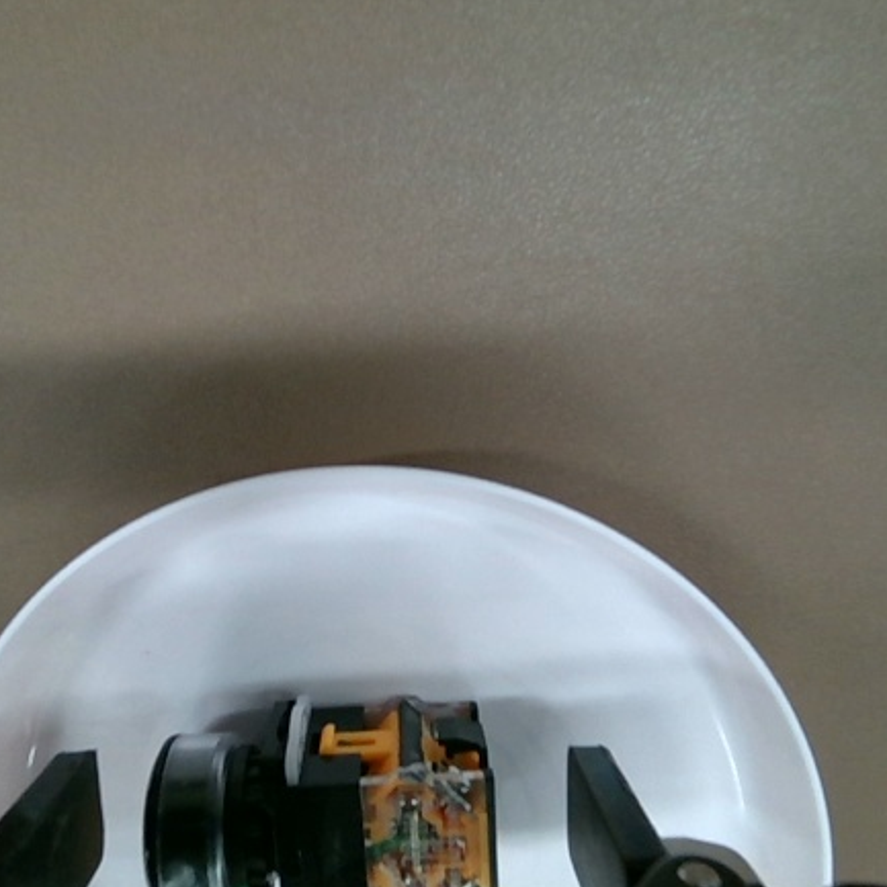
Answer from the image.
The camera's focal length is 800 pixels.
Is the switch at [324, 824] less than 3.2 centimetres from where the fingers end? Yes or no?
Yes.
